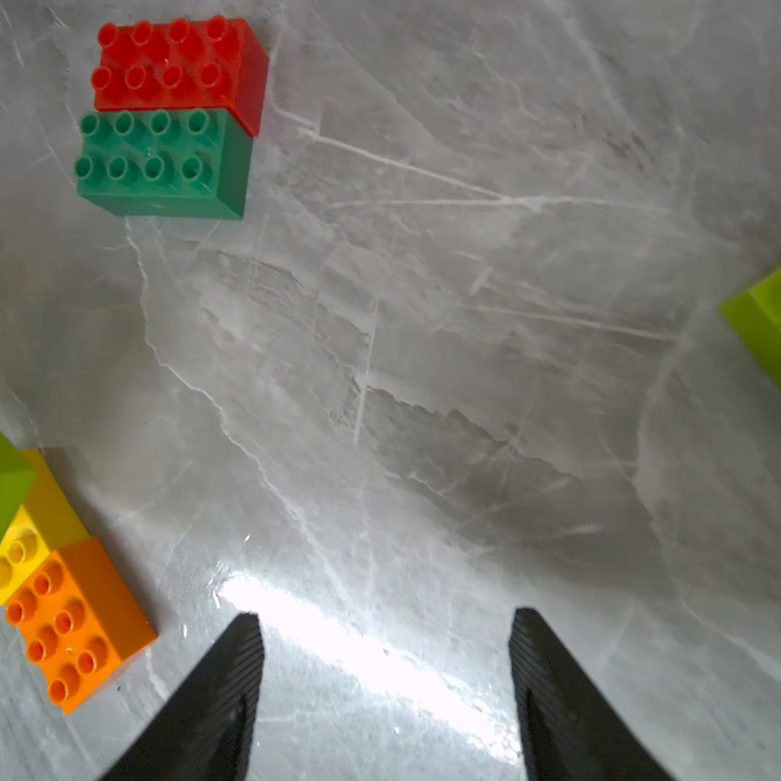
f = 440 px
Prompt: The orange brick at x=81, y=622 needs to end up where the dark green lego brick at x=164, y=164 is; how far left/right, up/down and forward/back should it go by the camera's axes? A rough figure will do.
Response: Right by 1 inch, up by 6 inches, back by 0 inches

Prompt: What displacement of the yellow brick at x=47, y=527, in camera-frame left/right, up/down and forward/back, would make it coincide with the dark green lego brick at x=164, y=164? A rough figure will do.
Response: Right by 2 inches, up by 5 inches, back by 0 inches

